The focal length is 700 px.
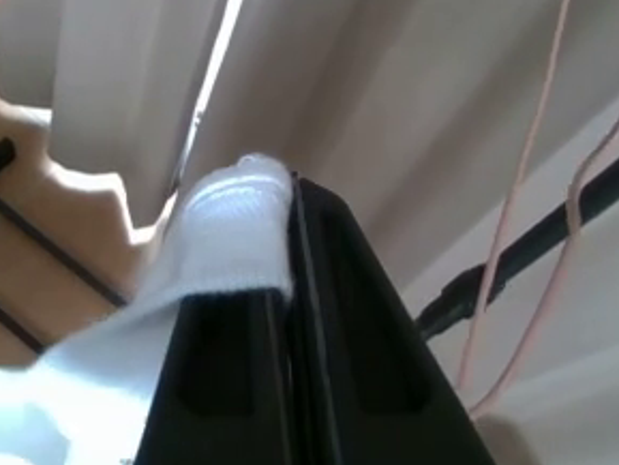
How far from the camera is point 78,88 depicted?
3.877 ft

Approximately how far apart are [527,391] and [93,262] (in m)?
0.820

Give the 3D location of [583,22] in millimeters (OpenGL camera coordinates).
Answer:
(246, 191, -666)

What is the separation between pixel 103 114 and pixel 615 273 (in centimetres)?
86.0

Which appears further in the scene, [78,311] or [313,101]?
[78,311]

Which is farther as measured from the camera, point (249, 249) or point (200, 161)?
point (200, 161)

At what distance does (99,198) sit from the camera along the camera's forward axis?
4.701 ft

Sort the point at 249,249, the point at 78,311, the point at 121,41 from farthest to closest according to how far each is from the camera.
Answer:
the point at 78,311 → the point at 121,41 → the point at 249,249

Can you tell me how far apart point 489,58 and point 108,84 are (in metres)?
0.667

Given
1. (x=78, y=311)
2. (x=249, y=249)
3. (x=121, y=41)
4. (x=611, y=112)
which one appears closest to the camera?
(x=249, y=249)

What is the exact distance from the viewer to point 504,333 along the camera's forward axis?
103.6 centimetres

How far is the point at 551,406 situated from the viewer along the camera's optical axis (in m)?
1.104

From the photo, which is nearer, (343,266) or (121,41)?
(343,266)

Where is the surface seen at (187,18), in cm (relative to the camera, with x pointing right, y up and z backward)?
(-16.5, 28.9, -93.2)

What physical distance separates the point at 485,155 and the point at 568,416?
492mm

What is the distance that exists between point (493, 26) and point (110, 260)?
910mm

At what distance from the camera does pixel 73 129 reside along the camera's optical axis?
4.228 feet

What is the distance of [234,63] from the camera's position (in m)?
0.928

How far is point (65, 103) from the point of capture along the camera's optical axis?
1224 millimetres

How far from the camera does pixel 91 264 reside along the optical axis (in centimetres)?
135.6

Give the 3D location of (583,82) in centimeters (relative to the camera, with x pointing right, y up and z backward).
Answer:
(25.2, 14.0, -68.4)

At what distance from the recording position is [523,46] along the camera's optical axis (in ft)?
2.404

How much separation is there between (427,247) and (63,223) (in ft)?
2.542
